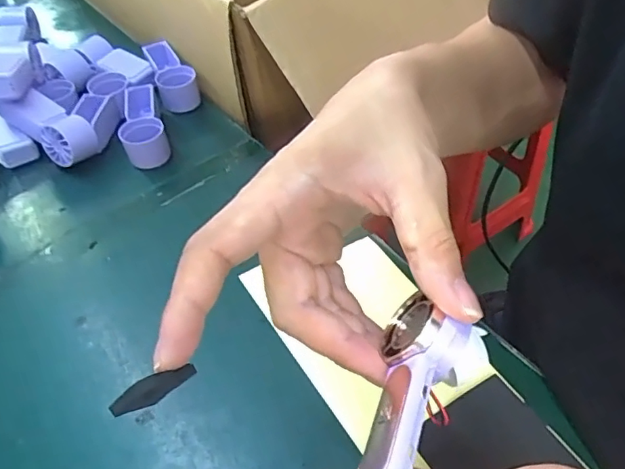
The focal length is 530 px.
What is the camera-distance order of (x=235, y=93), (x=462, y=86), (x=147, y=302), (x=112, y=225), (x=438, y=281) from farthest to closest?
(x=235, y=93) > (x=112, y=225) > (x=147, y=302) > (x=462, y=86) > (x=438, y=281)

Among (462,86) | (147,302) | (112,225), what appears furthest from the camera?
(112,225)

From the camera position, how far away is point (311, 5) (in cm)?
50.4

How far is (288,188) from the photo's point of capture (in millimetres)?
201

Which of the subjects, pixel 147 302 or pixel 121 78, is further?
pixel 121 78

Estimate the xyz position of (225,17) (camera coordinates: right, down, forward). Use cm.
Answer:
(-7.6, -18.9, 47.7)

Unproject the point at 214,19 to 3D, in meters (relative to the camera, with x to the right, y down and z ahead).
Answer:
(-0.088, -0.193, 0.493)

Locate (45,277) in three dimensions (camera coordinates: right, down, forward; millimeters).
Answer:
(-211, 35, 424)

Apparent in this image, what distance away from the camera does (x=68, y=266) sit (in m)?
0.429

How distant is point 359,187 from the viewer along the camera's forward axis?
8.49 inches

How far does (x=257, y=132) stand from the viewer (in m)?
0.565

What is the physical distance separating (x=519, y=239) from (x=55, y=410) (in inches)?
50.75

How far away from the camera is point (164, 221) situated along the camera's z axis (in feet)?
1.524

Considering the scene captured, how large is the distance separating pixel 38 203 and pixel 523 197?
1.068 m

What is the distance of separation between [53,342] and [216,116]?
278 millimetres

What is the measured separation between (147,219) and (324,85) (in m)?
0.201

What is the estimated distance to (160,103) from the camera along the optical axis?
22.18 inches

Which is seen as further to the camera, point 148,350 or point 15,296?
point 15,296

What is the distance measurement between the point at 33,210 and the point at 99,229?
73 millimetres

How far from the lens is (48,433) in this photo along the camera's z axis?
34.0 centimetres

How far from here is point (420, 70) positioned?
267mm

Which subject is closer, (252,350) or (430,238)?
(430,238)

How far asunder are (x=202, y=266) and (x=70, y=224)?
1.067 feet
